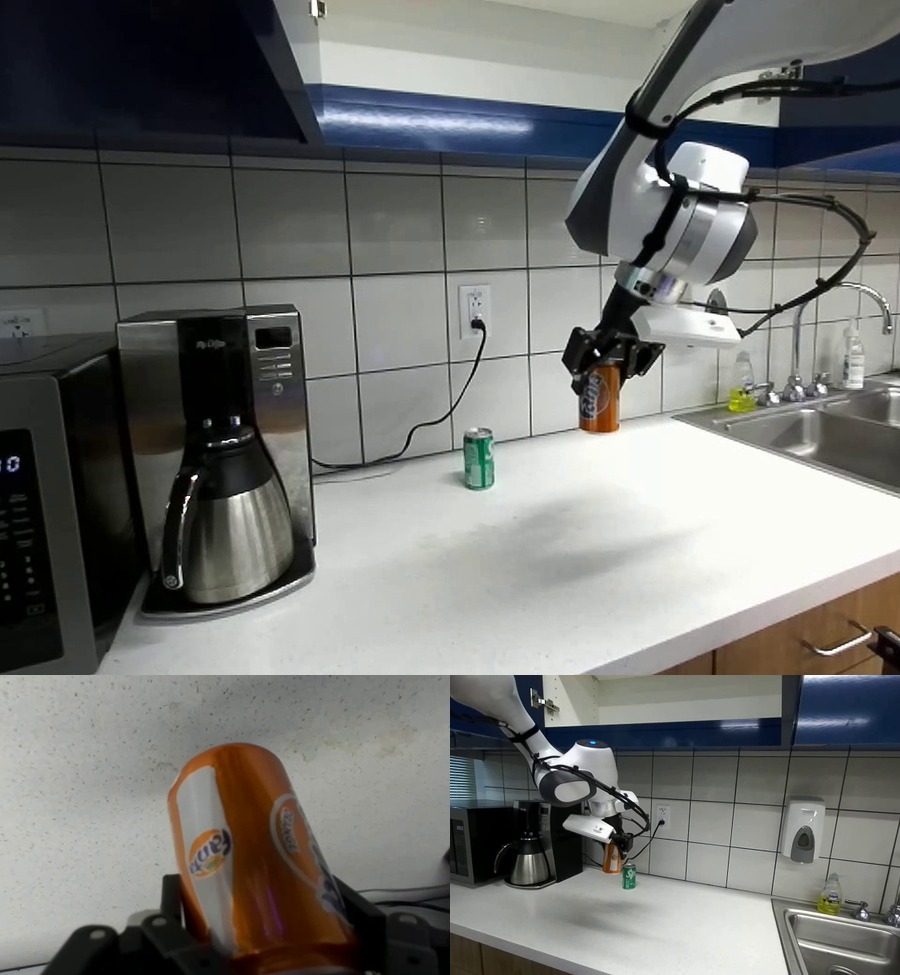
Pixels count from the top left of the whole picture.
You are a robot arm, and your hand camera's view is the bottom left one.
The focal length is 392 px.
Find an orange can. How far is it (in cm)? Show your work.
Location: (248, 840)
Edges: (183, 898), (318, 845)
Apparent span = sqrt((318 - 183)**2 + (898 - 845)**2) = 145 px
Actual span ~ 5.4 cm
Distance = focal length * actual span / apparent span = 392 * 5.4 / 145 = 14.6 cm
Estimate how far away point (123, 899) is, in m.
0.525
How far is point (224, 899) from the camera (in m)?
0.132
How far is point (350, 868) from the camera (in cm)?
56.2
